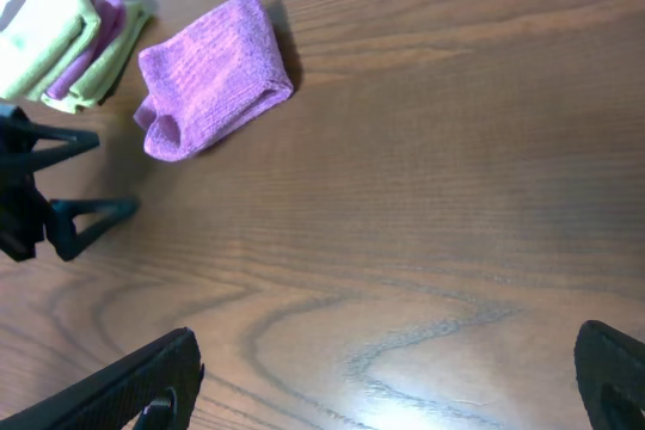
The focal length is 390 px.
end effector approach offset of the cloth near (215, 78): 0.29m
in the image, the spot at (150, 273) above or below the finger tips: Above
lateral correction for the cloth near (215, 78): Left
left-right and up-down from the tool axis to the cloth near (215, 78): 0.15m to the left, 0.04m up
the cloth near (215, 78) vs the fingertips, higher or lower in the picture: Higher
